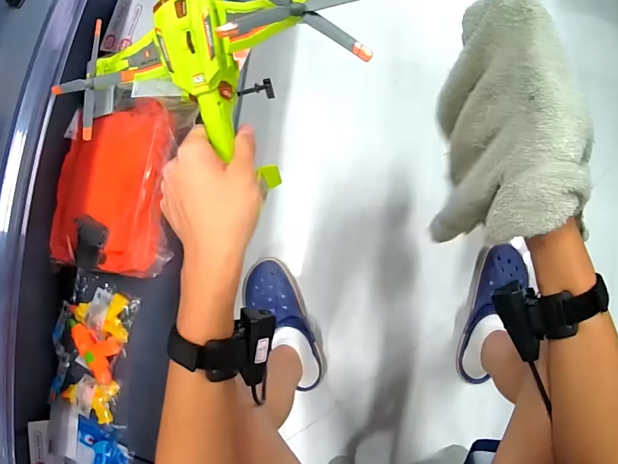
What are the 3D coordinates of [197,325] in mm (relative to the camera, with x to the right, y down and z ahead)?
(-90, 75, 332)

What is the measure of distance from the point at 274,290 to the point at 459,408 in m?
0.506

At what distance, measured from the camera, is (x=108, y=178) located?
32.98 inches

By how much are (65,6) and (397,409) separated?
98.5cm

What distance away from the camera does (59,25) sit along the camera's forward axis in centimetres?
44.9

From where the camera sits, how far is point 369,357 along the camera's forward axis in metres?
0.914

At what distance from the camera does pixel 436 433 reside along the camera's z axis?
87.7 cm

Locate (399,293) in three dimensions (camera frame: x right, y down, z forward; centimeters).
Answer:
(20.0, 13.2, 92.0)

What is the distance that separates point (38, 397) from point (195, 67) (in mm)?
852

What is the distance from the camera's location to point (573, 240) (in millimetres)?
281

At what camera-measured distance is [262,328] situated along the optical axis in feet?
1.248

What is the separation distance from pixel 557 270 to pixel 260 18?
28.9 cm

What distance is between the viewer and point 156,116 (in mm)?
851

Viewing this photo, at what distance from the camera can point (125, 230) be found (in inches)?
32.37

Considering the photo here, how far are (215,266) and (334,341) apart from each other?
64.8 cm

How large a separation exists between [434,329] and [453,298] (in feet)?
0.262

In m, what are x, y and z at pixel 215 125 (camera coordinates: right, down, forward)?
(-0.081, -0.097, 0.371)

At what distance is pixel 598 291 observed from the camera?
10.65 inches
